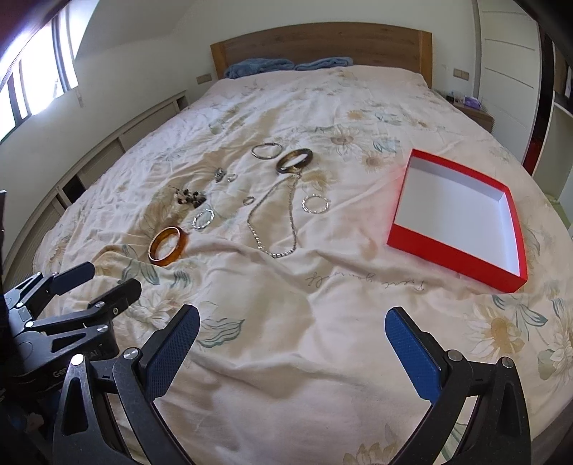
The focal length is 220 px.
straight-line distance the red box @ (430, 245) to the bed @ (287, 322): 17.7 cm.
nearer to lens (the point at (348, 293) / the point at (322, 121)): The point at (348, 293).
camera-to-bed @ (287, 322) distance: 21.3 cm.
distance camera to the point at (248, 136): 50.0 cm.
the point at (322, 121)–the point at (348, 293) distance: 51.3 cm.
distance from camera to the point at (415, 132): 44.3 cm.
